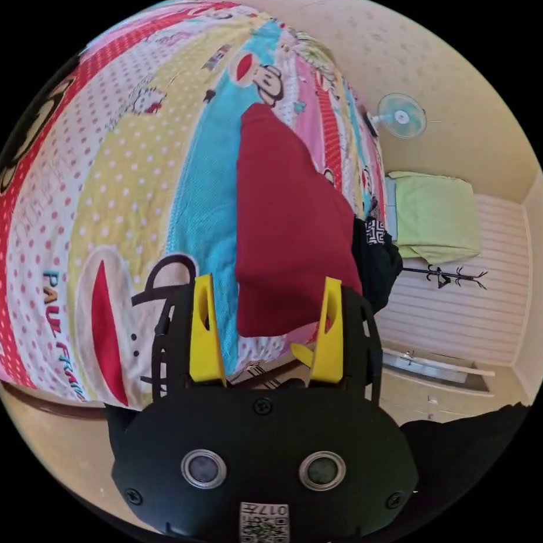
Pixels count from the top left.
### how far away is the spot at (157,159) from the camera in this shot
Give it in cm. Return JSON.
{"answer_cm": 14.2}

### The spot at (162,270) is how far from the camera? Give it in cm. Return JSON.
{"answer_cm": 16.0}

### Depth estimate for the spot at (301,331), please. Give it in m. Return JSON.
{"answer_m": 0.341}

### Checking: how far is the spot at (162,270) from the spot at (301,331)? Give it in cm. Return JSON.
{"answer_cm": 29.2}

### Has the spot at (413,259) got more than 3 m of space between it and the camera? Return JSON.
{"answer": false}

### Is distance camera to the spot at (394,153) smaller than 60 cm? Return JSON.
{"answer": false}

